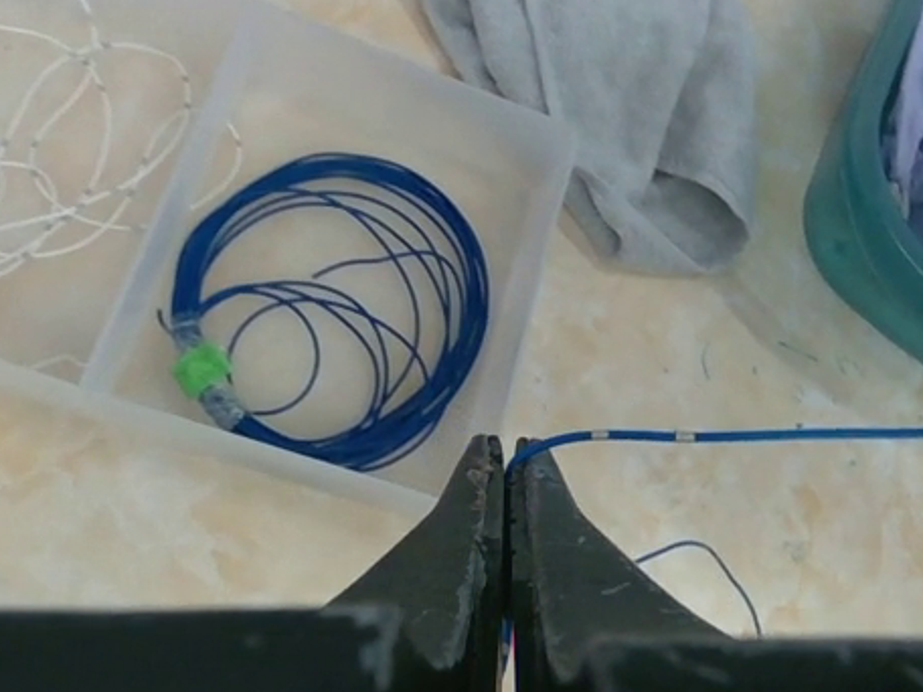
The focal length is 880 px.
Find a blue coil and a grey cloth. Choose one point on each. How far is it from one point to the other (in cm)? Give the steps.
Blue coil: at (403, 211), depth: about 39.8 cm
Grey cloth: at (588, 19), depth: about 40.9 cm
Gap across the image: about 12.5 cm
Depth gap = 40.9 - 39.8 = 1.1 cm
Straight-line distance = sqrt(gap across the image^2 + depth gap^2) = sqrt(12.5^2 + 1.1^2) = 12.5 cm
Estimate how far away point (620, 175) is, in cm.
41.8
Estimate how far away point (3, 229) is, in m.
0.341
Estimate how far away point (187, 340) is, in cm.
34.1
